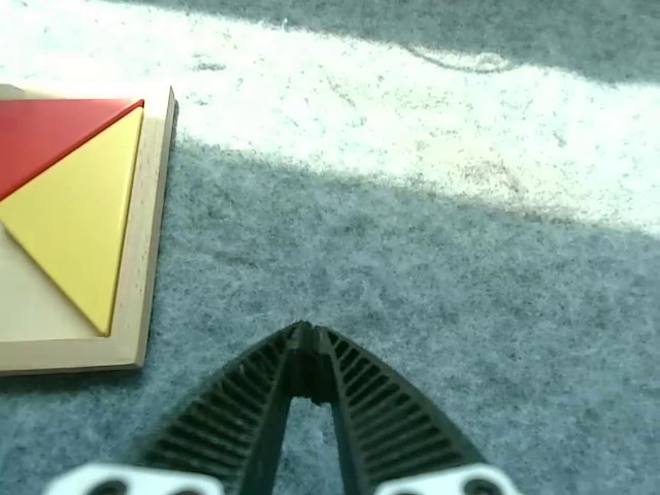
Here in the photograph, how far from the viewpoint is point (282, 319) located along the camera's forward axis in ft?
0.547

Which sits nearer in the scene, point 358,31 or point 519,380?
point 519,380

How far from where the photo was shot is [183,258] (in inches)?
6.92

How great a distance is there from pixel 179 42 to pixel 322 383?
184 millimetres

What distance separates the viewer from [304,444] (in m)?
0.150

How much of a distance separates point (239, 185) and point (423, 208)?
0.247ft

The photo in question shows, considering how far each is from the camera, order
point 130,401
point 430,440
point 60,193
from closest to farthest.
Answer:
point 430,440 → point 130,401 → point 60,193

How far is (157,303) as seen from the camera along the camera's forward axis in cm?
16.8

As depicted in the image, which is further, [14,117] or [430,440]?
[14,117]

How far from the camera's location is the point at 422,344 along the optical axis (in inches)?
6.51

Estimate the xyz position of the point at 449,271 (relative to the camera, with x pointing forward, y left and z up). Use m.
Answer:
(0.177, -0.041, -0.009)

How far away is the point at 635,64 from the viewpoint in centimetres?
22.9

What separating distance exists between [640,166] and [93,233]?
0.224 m

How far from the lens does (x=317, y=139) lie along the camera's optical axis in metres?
0.201

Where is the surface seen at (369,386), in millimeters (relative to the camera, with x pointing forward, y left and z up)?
(100, -6, -30)

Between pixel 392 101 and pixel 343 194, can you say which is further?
pixel 392 101

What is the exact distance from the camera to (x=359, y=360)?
109mm

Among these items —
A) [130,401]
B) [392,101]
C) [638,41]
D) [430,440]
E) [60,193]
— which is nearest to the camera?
[430,440]

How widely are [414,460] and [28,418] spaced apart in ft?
0.437

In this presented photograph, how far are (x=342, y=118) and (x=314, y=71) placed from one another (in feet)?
0.099

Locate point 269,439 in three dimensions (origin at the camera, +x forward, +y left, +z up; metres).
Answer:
(0.094, 0.015, -0.038)

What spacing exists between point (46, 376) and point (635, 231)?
0.225m

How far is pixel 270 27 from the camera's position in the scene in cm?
22.8
